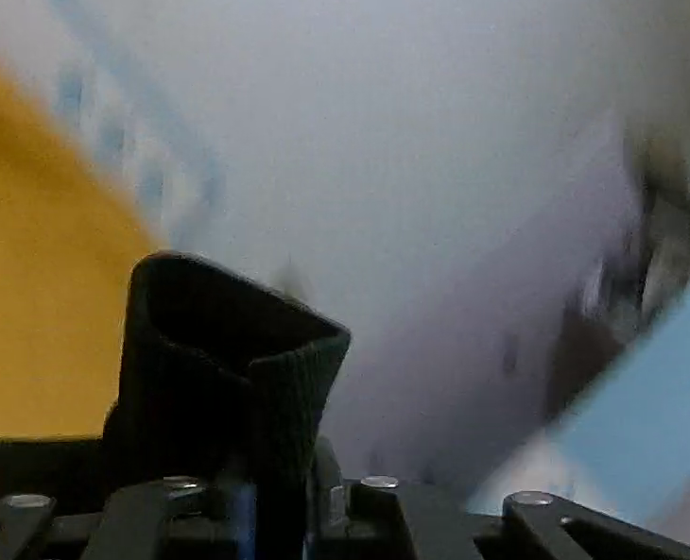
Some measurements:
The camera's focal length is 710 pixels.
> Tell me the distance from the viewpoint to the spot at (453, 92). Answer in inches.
about 85.7 inches
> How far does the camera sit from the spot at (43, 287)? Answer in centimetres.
about 121.8 centimetres
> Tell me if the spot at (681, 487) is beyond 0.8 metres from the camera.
yes
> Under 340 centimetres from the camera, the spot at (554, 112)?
yes
